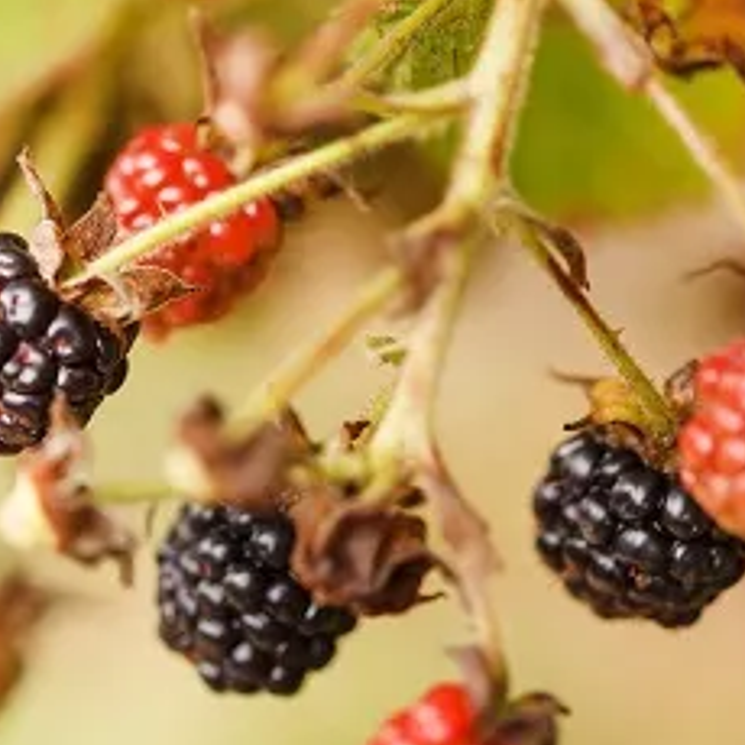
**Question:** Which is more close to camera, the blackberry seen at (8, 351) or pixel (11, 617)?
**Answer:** That's the blackberry seen at (8, 351).

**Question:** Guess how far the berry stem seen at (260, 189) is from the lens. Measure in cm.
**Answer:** Estimated at 20.9 cm.

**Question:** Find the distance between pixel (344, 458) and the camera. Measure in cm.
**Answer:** 21.0 cm from the camera.

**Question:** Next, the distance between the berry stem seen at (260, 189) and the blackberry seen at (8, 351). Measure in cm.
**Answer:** It comes to 2.3 cm.

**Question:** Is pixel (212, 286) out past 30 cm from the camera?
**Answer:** nope

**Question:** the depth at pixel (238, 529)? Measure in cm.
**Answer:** Estimated at 23.1 cm.

